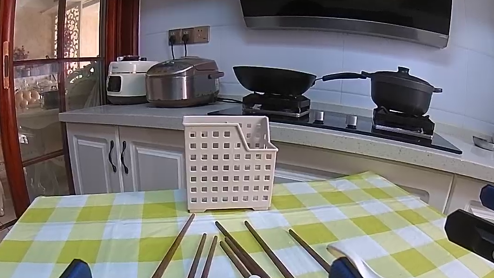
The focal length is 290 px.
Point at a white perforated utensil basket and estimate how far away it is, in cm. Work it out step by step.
Position in the image: (231, 153)
Edges: (186, 164), (275, 161)
Apparent span = sqrt((275 - 186)**2 + (164 - 161)**2) = 89 px
Real span ~ 14.1 cm
Depth = focal length * real span / apparent span = 290 * 14.1 / 89 = 45.9 cm
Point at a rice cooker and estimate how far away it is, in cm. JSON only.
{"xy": [125, 82], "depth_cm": 128.5}
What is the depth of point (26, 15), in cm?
100.7
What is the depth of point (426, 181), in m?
0.584
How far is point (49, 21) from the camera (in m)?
1.144
